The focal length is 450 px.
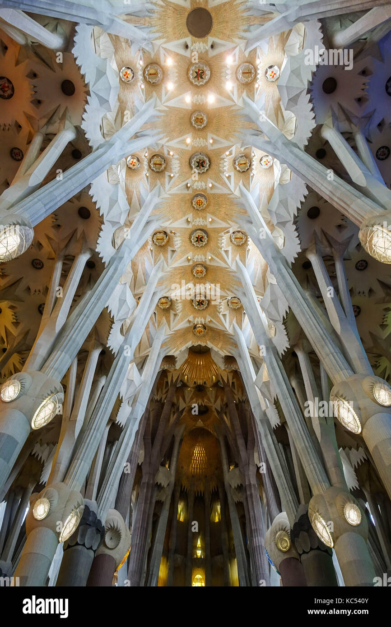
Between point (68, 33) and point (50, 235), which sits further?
point (50, 235)

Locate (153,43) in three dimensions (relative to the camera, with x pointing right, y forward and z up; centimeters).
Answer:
(-149, 1581, 956)

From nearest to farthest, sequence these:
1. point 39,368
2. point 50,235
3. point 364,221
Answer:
point 364,221 → point 39,368 → point 50,235

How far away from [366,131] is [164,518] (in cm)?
1984

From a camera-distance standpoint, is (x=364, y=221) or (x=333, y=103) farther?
(x=333, y=103)

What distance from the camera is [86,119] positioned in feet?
37.5

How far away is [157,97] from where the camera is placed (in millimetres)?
16672

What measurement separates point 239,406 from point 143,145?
50.7 feet

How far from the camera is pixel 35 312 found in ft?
48.7

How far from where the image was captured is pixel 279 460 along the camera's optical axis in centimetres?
1472

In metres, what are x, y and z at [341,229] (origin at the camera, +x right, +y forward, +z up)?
(4.11, 12.57, 2.37)

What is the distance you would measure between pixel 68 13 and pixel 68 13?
2cm

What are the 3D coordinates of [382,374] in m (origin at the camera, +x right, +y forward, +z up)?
(6.20, 14.85, -2.02)

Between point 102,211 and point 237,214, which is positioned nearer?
point 102,211

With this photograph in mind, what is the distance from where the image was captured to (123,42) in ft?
48.9

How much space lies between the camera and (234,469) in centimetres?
2494

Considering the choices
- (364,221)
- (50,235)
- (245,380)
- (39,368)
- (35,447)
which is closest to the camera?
(364,221)

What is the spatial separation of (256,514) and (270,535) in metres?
7.01

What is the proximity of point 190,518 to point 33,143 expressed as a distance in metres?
21.9

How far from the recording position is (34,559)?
29.6 feet

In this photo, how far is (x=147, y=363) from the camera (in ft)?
64.6

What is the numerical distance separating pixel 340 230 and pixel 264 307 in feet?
15.0

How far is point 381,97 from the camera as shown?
36.1ft
